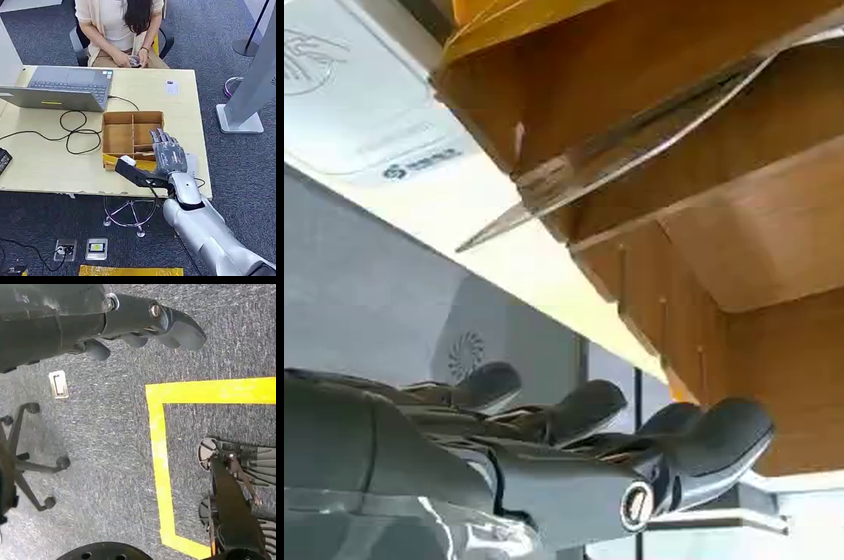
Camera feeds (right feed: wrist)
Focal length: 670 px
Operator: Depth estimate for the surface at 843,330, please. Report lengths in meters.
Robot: 0.228 meters
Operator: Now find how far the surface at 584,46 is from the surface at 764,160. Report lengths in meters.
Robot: 0.061 meters
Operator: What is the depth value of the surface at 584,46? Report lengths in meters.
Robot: 0.180 meters
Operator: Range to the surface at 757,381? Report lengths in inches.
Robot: 9.4 inches
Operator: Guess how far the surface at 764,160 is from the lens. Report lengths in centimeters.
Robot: 15.3 centimeters
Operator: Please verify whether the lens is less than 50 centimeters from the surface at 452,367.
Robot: nope
